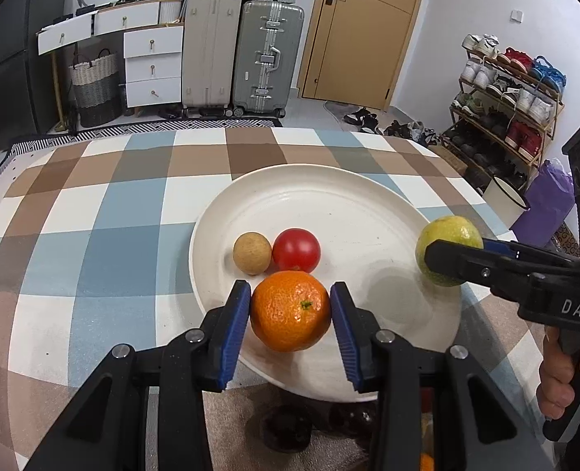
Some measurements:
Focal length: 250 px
Taking depth into account, what's the distance between the point at <407, 314> and the point at <457, 85>, in m?
=> 2.496
Taking depth into account, what's the distance between the point at <277, 54> and the point at <426, 361>, in m?
=> 1.882
Taking depth into account, what's the distance between the point at <159, 138> and the point at <380, 146>, in m?
=> 0.400
Report the depth value at the point at <457, 85>. [m]
=> 1.644
Depth to the point at <159, 138>, please. [m]
=> 0.335
